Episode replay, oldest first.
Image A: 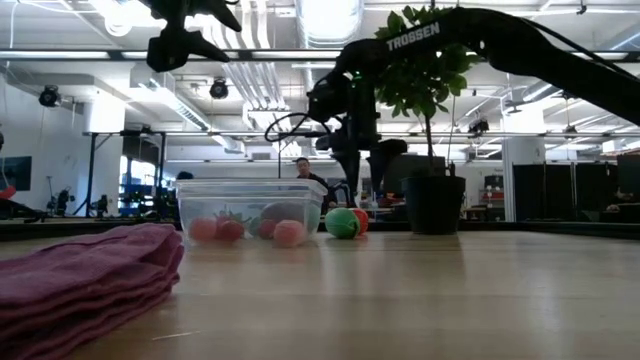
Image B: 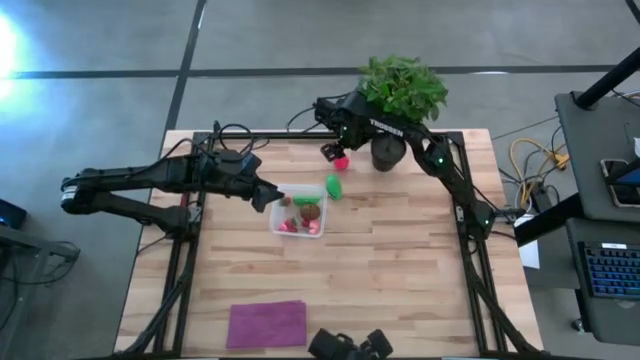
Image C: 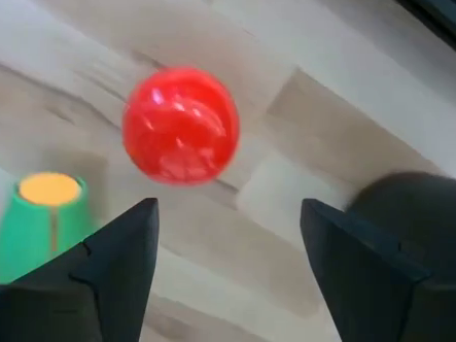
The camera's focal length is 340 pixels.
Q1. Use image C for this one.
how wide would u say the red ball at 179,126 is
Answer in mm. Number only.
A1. 52

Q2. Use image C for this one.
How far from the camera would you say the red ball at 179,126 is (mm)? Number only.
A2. 140

